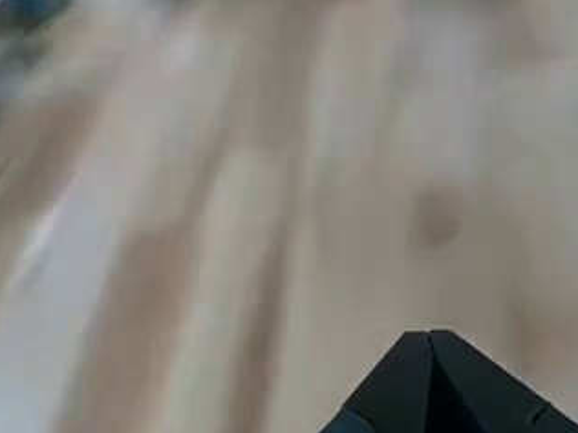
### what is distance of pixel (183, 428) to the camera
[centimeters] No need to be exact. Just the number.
22

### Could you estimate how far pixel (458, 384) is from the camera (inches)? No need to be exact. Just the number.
3

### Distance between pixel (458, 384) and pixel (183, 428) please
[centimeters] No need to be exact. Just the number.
17

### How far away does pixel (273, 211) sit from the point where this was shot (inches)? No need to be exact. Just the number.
11

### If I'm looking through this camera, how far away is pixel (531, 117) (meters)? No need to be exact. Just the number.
0.28

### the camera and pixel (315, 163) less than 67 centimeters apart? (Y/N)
Y

